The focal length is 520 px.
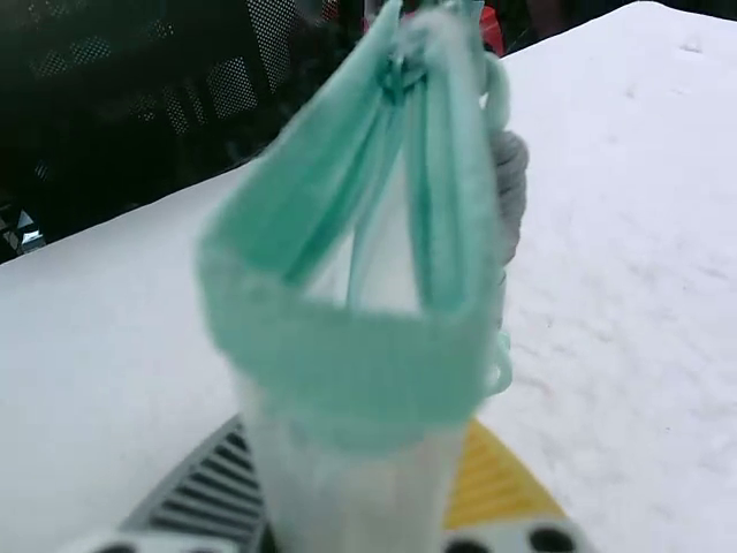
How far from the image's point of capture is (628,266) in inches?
12.78

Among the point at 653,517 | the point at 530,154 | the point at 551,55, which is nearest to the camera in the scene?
the point at 653,517

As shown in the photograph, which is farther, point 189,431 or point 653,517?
point 189,431

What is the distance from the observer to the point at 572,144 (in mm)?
435

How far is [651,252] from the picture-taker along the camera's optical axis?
33.1cm

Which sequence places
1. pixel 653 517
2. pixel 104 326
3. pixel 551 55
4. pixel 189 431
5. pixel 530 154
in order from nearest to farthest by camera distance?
pixel 653 517
pixel 189 431
pixel 104 326
pixel 530 154
pixel 551 55

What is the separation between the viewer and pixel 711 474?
0.746 ft

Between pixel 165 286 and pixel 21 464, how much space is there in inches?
5.46

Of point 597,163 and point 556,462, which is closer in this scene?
point 556,462

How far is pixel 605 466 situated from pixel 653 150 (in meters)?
0.28

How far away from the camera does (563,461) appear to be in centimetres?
24.1

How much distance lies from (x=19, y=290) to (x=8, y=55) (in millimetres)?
251

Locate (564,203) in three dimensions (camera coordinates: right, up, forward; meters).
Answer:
(0.144, 0.055, 0.379)

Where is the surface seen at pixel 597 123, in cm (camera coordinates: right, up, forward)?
(20.0, 13.4, 45.3)

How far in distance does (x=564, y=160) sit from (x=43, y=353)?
0.40 metres

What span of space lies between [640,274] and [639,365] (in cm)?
7.1

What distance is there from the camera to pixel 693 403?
0.25 m

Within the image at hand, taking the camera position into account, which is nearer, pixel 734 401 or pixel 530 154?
pixel 734 401

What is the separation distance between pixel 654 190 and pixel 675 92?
16.0 centimetres

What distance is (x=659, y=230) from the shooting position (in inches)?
13.54

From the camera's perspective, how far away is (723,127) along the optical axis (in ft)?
1.38

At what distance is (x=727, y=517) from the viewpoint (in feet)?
0.70

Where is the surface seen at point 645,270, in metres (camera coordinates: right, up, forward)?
(0.171, 0.005, 0.321)
